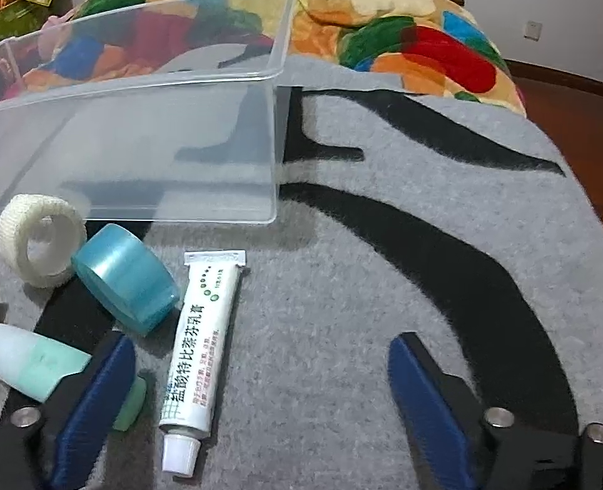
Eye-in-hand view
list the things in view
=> White ointment tube, blue tape roll, white textured roll, mint and white container, clear plastic bin, grey and black fabric, colorful fabric, wall outlet and gripper fingers.
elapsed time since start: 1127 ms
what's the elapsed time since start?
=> Elapsed time since start is 1127 ms.
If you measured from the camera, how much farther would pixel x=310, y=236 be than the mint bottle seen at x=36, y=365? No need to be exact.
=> About 6 centimetres.
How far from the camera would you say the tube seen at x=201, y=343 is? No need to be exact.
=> About 12 centimetres.
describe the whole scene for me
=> A white ointment tube with Chinese text lies on a grey fabric surface with black curved markings, next to a roll of blue tape, a white textured roll and a mint and white container. A clear plastic bin sits behind them, with colorful fabric further back. Dark gripper fingers show along the bottom edge.
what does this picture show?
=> A gripper's view of a white ointment tube, two rolls, a mint and white container and a clear plastic bin on grey and black fabric.
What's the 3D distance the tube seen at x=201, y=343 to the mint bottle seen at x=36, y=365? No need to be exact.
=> About 6 centimetres.
